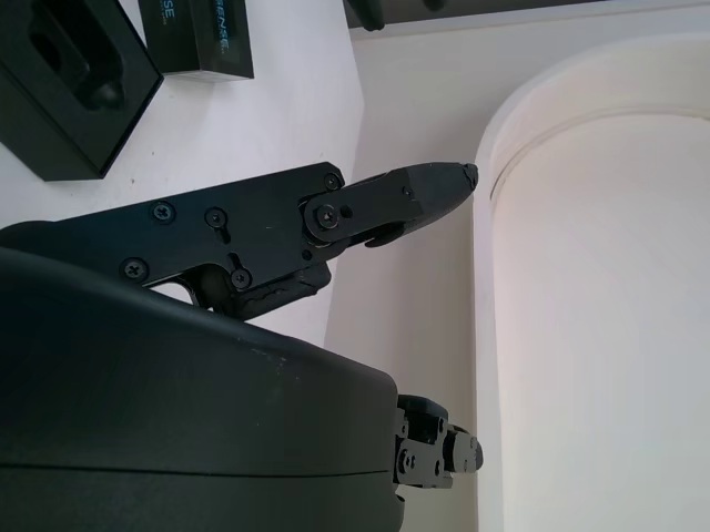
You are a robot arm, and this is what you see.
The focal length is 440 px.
i need the depth for the box at [67, 94] Answer: 7.9 in.
How much is the distance from the surface at [575, 28] to the box at [67, 94]? Answer: 62.5 in.
Please verify whether the lens is less than 10 in from the surface at [290, 113]. True or false? Answer: False.
For this image, determine the depth of the surface at [575, 28]. Answer: 54.4 in.
Estimate how far from the lens the surface at [626, 84] is. Answer: 45.0 in.
